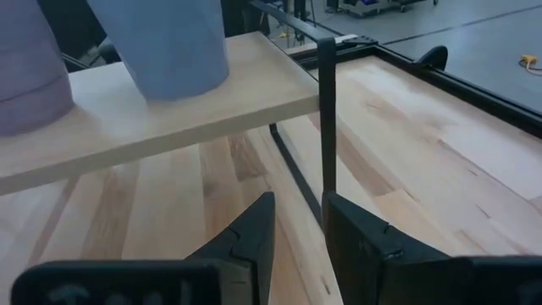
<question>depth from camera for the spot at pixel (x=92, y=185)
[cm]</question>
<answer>Approximately 37.6 cm</answer>
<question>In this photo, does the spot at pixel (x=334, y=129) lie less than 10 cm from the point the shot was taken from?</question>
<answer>No</answer>
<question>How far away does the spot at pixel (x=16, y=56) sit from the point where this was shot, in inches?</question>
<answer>Approximately 6.6 in</answer>
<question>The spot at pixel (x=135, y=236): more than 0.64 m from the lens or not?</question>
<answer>No</answer>
